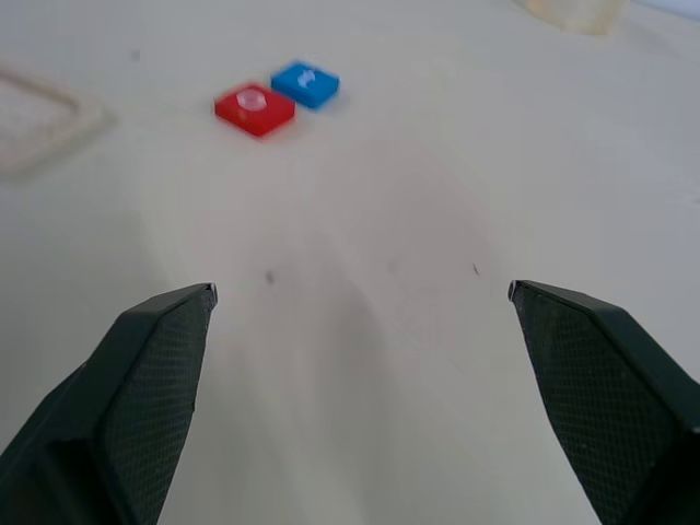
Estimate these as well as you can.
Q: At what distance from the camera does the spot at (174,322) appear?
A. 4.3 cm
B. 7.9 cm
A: B.
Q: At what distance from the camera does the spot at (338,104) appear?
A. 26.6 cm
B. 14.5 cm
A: A.
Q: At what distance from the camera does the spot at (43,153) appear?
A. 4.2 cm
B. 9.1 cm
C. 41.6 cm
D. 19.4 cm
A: D.
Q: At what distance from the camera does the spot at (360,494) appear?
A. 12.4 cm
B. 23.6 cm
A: A.
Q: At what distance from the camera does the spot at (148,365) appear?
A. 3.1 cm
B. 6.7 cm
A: B.
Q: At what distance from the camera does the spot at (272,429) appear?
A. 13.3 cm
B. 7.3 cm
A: A.
